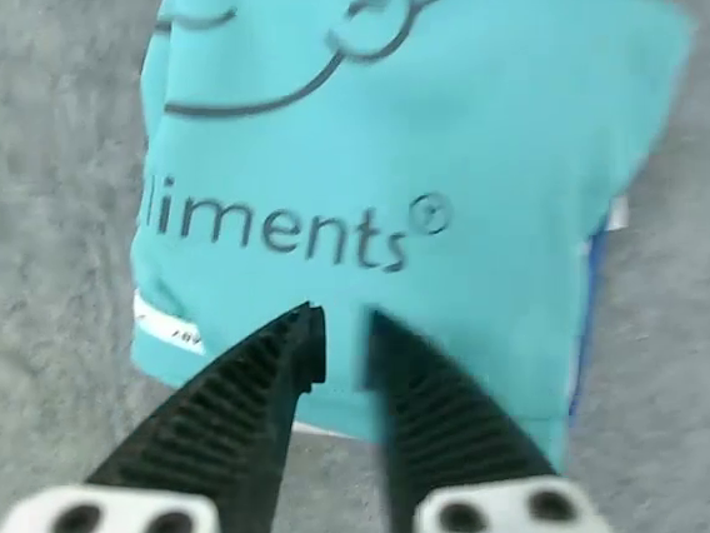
What's the depth to the point at [545, 180]?
Answer:
Around 18.5cm
What distance is the point at [370, 188] from the camera at?
Answer:
Around 18.0cm
Judging by depth only, is the point at [486, 195] nearer to the viewer than the point at [619, 262]?
Answer:
Yes
Distance from the point at [21, 210] to the teal shirt located at [469, 144]?
Answer:
Around 18.1cm
